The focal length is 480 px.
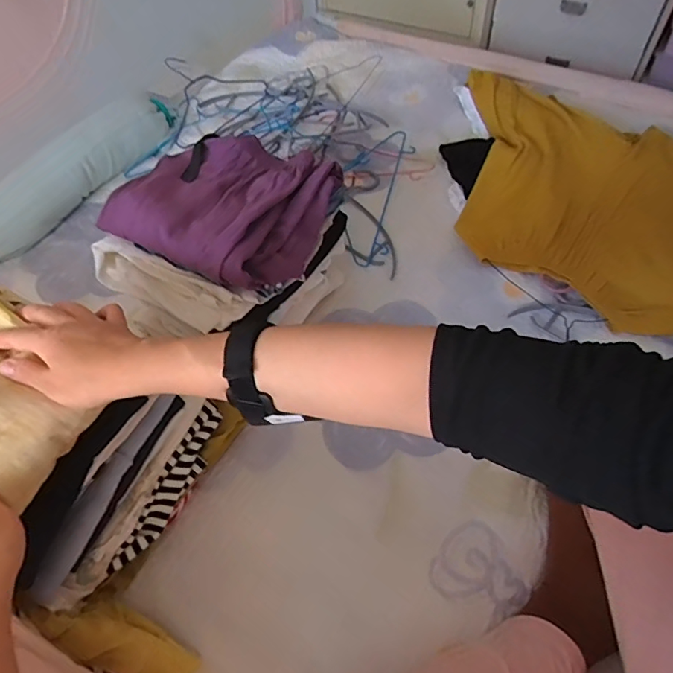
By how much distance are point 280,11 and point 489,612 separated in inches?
54.59

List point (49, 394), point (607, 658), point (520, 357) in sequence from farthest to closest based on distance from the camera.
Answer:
1. point (607, 658)
2. point (49, 394)
3. point (520, 357)

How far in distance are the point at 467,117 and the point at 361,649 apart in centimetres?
97.6

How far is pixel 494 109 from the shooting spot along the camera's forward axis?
3.176 ft

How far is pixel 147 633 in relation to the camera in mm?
515

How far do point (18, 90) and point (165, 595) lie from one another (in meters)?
0.797

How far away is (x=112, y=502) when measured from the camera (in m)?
0.520

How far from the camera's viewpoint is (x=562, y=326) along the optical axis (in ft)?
2.393

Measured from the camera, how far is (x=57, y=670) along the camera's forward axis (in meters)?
0.411

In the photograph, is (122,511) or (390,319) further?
(390,319)

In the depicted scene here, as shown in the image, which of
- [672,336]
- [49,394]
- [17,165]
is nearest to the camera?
[49,394]

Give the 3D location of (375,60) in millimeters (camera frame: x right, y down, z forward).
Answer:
(88, -624, 1095)

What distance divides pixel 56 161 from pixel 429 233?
68.4 centimetres

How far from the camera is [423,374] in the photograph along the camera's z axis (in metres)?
0.287

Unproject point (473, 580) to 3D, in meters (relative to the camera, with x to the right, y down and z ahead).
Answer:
(0.157, 0.281, 0.558)

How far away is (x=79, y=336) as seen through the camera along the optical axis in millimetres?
382

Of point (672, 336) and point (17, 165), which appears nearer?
point (672, 336)

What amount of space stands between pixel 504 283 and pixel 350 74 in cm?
65.9

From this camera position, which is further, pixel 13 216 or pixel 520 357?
pixel 13 216

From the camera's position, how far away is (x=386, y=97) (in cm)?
112.1

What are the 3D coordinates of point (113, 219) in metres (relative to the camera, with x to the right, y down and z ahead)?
(-0.275, -0.145, 0.597)

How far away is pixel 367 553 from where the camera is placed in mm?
616

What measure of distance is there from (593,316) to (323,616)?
0.568 meters
